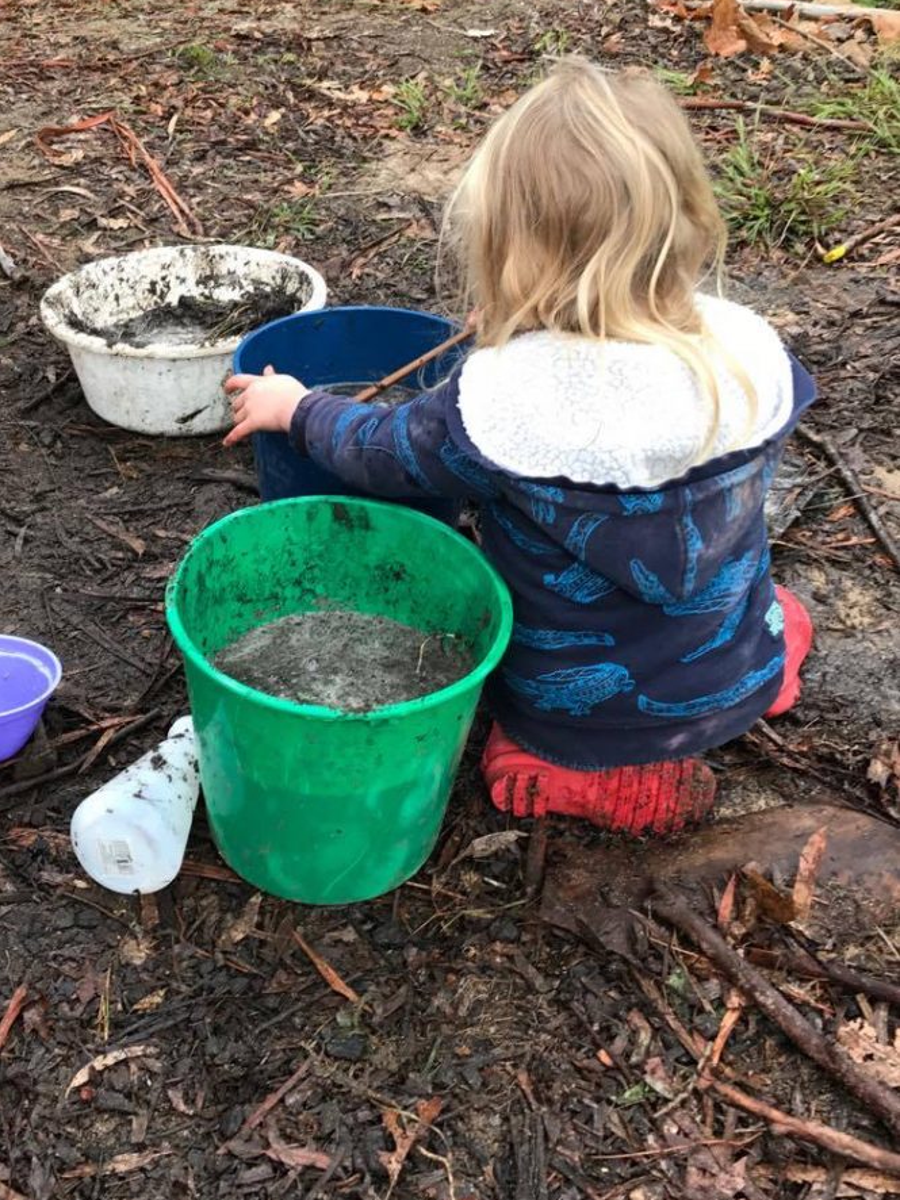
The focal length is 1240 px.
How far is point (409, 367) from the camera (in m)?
2.208
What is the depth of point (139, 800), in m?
2.064
